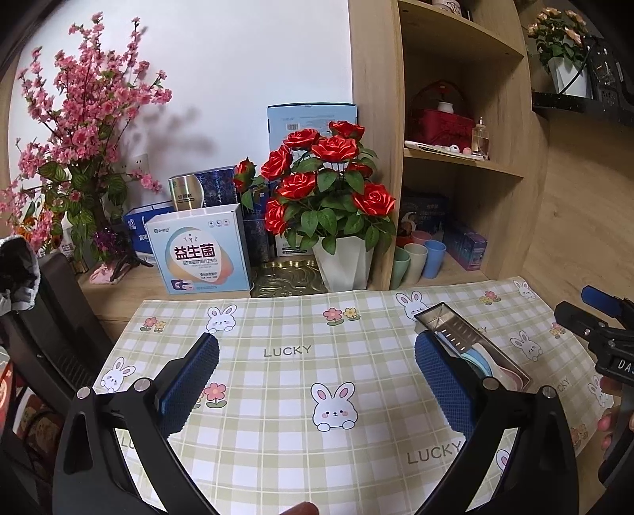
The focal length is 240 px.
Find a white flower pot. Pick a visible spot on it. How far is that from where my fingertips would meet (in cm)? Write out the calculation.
Where the fingertips would meet: at (314, 327), depth ~ 13.1 cm
White flower pot: at (344, 270), depth ~ 58.5 cm
Forward = object depth - fingertip depth = 58.5 - 13.1 = 45.4 cm
Right of the fingertips ~ 7.1 cm
Down from the fingertips ~ -1.8 cm
Distance = sqrt(forward**2 + right**2 + down**2) = sqrt(45.4**2 + 7.1**2 + (-1.8)**2) = 46.0 cm
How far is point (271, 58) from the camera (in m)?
0.581
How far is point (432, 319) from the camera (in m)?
0.483
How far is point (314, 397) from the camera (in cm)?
36.4
